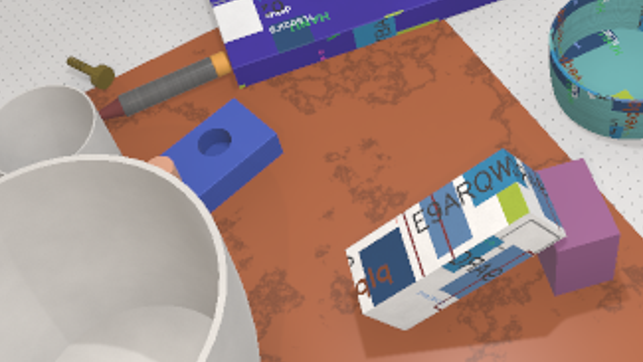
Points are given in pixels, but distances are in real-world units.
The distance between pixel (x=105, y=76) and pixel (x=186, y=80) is 7 centimetres.
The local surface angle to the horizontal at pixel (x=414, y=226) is 31°.
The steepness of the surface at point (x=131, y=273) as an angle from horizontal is 79°.
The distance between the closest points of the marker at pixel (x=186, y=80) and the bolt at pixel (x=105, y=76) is 2 centimetres.
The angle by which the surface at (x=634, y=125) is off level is 85°.
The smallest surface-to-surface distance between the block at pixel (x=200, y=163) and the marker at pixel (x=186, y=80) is 4 centimetres.
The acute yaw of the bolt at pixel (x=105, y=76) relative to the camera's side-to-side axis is 35°.
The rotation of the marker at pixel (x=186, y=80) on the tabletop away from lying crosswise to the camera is 24°.
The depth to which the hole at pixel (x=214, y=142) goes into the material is 2 centimetres.
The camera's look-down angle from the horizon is 55°.
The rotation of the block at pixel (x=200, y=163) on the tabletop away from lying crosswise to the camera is 42°.
